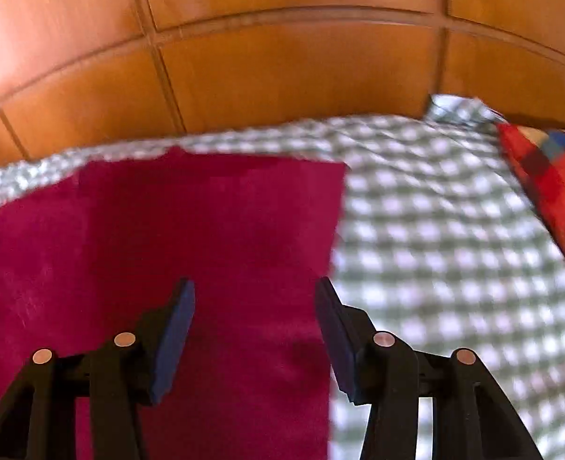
Tell me which of pixel (118, 203) and pixel (455, 282) sits nearer to the lens.
A: pixel (455, 282) B: pixel (118, 203)
=> A
Estimate, in the real 3D scene, the distance from pixel (74, 9) to pixel (455, 282).
A: 54.6 cm B: 21.5 cm C: 34.3 cm D: 13.5 cm
=> A
What's the difference between how far pixel (99, 58) is and how far pixel (483, 214) is from the camera?
A: 7.3 cm B: 4.1 cm
=> A
Distance from pixel (483, 214) to pixel (90, 6)?
A: 91.3 cm B: 155.8 cm C: 53.5 cm D: 31.4 cm
=> C
Pixel (17, 252) — depth?
A: 12.4 cm B: 6.8 cm C: 22.8 cm D: 3.7 cm
=> C
Guess how far pixel (74, 9) is from the lens.
A: 23.6 cm B: 33.5 cm
=> A
